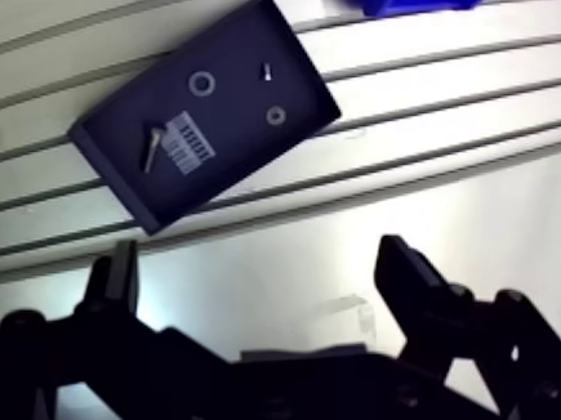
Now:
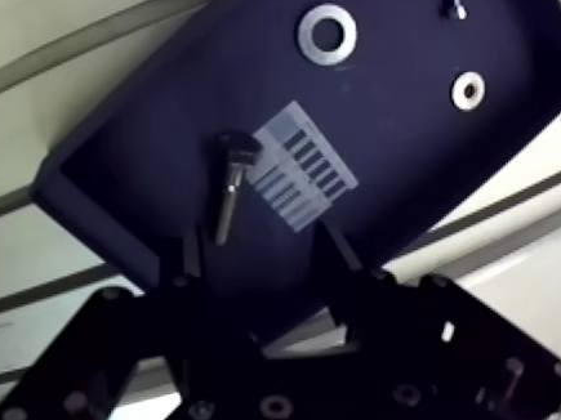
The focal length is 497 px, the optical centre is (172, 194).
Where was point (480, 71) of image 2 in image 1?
[282, 106]
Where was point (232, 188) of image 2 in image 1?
[153, 146]
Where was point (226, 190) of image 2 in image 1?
[150, 146]
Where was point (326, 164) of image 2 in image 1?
[200, 142]
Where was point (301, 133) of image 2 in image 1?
[187, 126]
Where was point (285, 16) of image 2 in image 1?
[183, 74]
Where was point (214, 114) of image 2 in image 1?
[149, 112]
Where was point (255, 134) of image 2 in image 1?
[167, 124]
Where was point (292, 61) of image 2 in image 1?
[184, 93]
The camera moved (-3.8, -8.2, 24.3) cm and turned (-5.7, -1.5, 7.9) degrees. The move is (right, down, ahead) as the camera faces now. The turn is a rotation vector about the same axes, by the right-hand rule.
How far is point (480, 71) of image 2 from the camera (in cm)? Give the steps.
Match in image 1: (282, 106)
Lens distortion: too large to triangulate
Depth by eye ≈ 18.2 cm
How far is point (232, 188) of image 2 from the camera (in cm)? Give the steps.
Match in image 1: (153, 146)
Lens distortion: small
Without the rotation = (153, 146) rotated by (5.7, 1.5, -7.9) degrees = (156, 98)
Disparity in y = 98 - 188 = -90 px
Pixels from centre = 98 - 194 = -96 px
Depth = (focal length * move down - pixels from centre * move ahead) / disparity = (497 * (-8.2) - (-96) * 24.3) / (-90) = (-4075.4 - (-2332.8)) / (-90) = -1742.6 / (-90) = 19.4 cm
